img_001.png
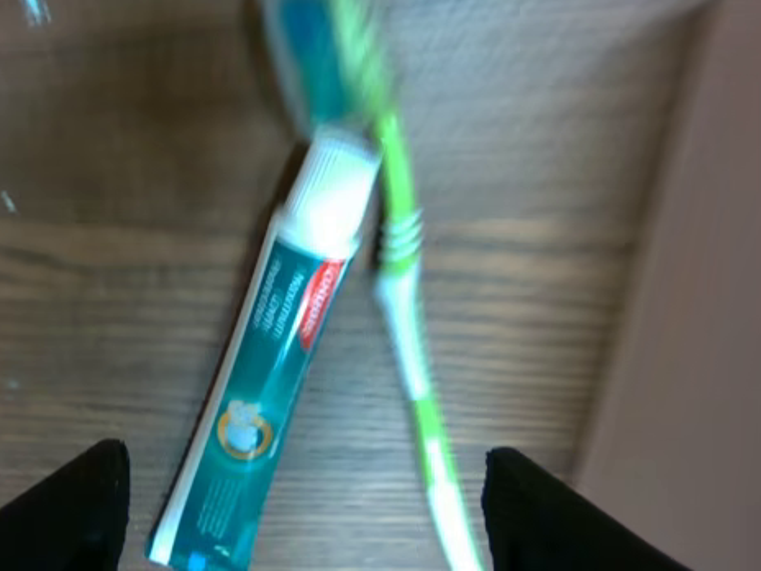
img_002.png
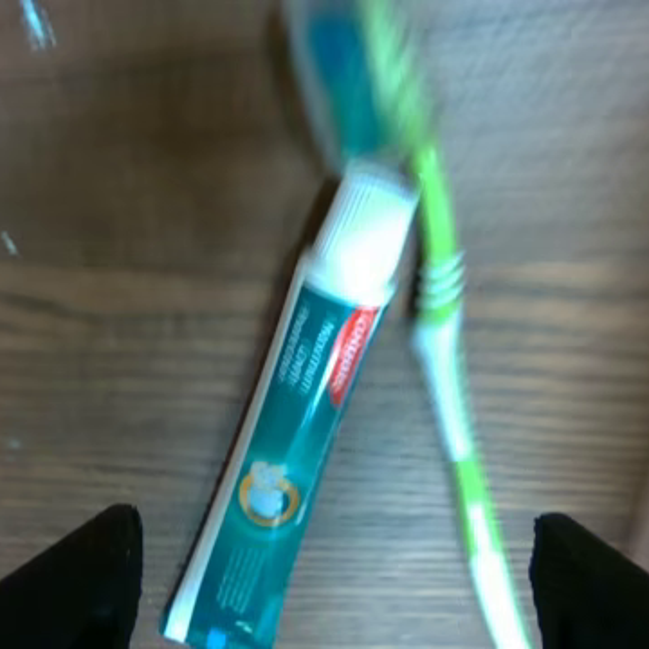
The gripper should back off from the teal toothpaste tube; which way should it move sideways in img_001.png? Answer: Right.
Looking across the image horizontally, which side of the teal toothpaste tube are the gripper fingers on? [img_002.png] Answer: Right.
